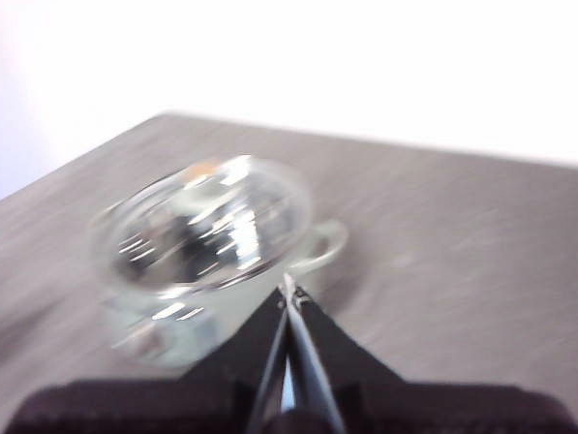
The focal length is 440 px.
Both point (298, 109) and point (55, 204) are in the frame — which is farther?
point (298, 109)

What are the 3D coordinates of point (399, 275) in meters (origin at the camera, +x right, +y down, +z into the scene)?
(0.144, 0.076, 0.570)

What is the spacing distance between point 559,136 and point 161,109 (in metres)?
0.894

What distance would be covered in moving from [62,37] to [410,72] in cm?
73.4

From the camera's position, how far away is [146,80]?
3.579ft

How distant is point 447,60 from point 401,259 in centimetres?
37.8

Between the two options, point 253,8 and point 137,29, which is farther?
point 137,29

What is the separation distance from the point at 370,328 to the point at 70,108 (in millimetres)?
850

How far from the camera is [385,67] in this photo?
2.647 feet

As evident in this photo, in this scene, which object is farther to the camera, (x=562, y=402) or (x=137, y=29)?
(x=137, y=29)

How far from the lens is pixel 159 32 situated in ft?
3.297

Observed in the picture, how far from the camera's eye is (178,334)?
0.416m

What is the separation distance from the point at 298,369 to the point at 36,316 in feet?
1.938

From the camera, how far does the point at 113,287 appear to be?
43.2 centimetres

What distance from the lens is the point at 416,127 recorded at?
843 mm

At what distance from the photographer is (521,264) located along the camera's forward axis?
1.837 feet

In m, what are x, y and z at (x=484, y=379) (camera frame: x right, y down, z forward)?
(0.196, 0.163, 0.442)

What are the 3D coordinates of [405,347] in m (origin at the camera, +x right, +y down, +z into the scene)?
(0.128, 0.143, 0.483)

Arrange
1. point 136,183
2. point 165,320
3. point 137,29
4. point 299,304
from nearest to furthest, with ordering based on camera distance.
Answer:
point 299,304
point 165,320
point 136,183
point 137,29

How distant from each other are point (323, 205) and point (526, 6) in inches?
16.65

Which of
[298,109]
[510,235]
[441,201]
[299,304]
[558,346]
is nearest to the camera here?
[299,304]

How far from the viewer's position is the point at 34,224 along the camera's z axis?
76.3 centimetres

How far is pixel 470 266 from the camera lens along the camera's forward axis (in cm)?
56.8
